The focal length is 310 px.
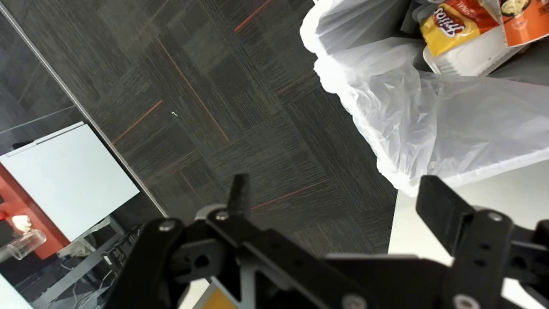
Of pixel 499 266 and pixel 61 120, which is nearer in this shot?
pixel 499 266

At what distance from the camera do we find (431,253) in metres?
0.76

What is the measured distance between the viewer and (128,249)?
244.7 centimetres

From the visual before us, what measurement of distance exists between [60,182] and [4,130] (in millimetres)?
1397

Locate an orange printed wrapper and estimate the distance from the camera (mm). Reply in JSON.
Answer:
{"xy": [527, 25], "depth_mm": 634}

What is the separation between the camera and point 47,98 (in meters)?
2.23

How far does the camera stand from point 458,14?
71.1cm

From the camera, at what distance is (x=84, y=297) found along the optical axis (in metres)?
2.73

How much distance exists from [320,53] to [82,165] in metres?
2.00

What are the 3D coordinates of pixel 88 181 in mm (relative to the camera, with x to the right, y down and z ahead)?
(-1204, 168, 2017)

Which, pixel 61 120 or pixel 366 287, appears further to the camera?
pixel 61 120

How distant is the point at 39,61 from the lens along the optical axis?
2.08 metres

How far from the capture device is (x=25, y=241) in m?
1.71

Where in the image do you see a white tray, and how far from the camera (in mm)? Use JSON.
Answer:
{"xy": [476, 53], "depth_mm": 727}

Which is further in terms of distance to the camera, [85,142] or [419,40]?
[85,142]

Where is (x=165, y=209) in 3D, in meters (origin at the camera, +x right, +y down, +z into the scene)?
(-0.817, 0.401, 2.313)

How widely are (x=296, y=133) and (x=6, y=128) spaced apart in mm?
2657

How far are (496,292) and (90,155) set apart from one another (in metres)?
2.38

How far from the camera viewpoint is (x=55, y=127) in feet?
7.71
